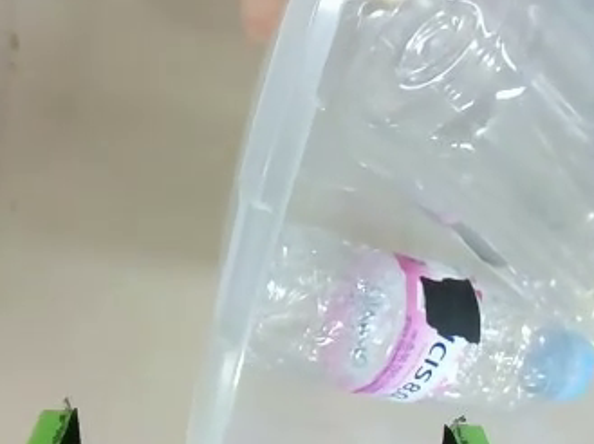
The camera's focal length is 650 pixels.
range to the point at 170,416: 0.418m
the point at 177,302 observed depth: 0.390m
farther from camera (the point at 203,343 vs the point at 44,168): the point at 203,343
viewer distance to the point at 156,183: 0.361m
